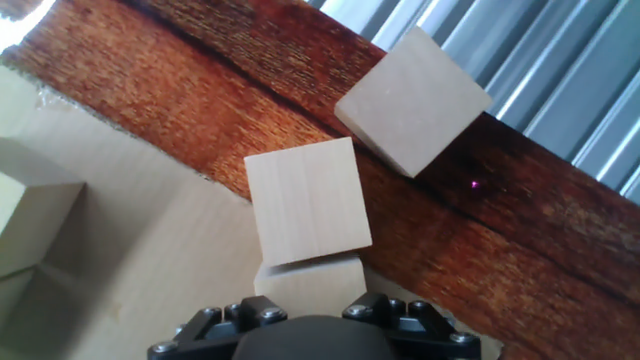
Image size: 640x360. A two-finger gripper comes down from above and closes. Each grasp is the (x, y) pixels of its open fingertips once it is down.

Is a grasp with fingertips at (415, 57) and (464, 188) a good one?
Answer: No

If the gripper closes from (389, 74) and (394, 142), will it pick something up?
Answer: No

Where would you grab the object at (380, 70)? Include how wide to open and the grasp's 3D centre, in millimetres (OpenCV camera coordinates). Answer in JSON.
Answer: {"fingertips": [[366, 49], [454, 155]], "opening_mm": 82, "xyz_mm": [52, -44, 269]}

